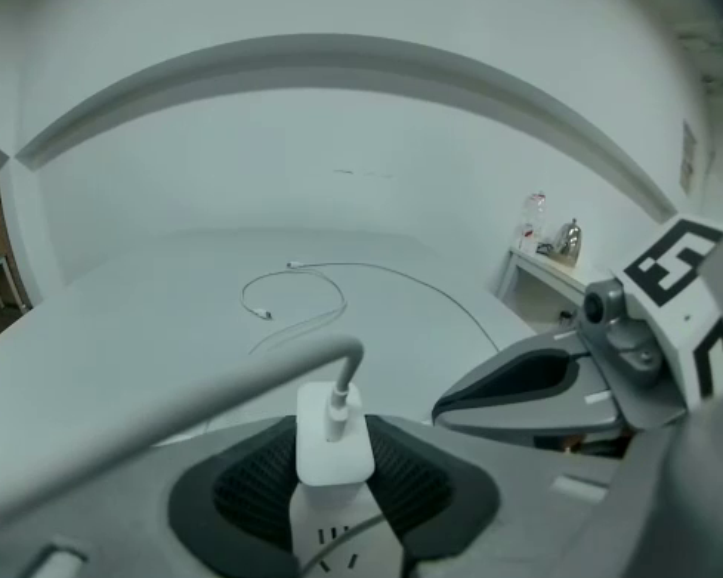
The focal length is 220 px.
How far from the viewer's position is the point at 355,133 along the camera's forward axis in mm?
838

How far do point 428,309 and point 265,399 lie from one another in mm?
280

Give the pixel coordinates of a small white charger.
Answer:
(333, 441)

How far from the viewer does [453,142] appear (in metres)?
0.873

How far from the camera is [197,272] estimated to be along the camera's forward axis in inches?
15.88

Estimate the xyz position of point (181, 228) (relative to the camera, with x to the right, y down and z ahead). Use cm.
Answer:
(-89.4, -33.1, 90.4)

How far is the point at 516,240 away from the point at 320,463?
132.9 cm

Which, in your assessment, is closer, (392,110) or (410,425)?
(410,425)

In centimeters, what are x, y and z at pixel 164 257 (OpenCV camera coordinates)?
(-52.9, -9.9, 47.3)

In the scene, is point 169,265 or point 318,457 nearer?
point 318,457

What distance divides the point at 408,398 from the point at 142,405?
25.7 centimetres

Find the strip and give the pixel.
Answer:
(342, 562)

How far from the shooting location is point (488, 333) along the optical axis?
12.66 inches

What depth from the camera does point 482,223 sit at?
1.029 metres

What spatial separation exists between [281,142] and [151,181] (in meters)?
0.709

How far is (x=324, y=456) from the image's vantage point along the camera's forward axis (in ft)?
0.267

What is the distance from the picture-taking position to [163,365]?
179mm

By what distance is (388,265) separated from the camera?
54.5 centimetres

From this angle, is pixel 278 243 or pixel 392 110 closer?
pixel 278 243
